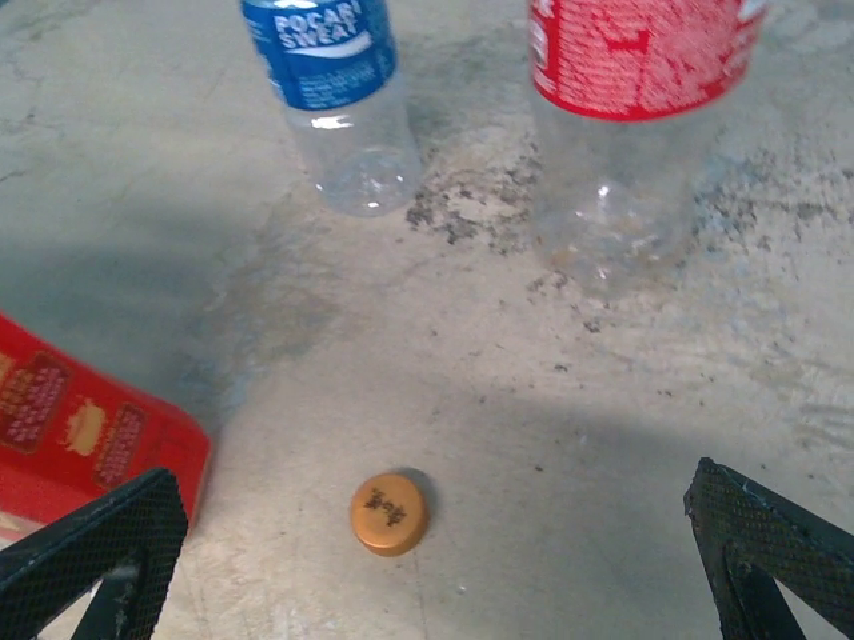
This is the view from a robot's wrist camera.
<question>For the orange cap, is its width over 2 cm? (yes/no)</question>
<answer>Yes.</answer>
